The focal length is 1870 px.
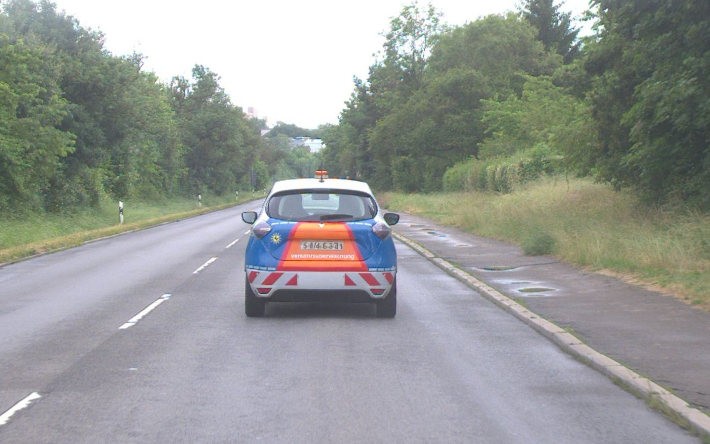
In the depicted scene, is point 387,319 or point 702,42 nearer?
point 387,319

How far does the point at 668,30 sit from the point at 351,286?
17480 mm

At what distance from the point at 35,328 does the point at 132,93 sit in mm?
56278

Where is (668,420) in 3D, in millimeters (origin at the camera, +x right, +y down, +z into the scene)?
(2010, 1266, 12026)

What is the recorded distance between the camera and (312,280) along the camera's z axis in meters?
19.6

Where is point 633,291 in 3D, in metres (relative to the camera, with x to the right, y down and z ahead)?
(3.53, 0.87, 23.76)

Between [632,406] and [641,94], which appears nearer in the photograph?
[632,406]

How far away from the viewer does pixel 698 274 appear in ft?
82.7

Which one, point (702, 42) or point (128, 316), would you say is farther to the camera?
point (702, 42)

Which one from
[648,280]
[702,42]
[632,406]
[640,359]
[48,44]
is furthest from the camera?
[48,44]

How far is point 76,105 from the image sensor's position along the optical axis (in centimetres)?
6235

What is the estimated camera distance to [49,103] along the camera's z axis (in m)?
61.7

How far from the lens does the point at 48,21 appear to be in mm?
74349

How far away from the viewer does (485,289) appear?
86.3 ft

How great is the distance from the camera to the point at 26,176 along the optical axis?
199ft

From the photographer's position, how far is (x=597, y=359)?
1611 cm

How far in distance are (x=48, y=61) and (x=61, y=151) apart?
3.04 m

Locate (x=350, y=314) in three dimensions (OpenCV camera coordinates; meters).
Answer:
(-0.05, 1.03, 20.91)

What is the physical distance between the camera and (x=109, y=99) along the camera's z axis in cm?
7491

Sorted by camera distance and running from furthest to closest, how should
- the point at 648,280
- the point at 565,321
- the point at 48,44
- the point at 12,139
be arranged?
the point at 48,44, the point at 12,139, the point at 648,280, the point at 565,321

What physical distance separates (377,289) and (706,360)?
503 centimetres

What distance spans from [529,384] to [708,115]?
810 inches

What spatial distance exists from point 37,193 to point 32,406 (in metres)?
53.9
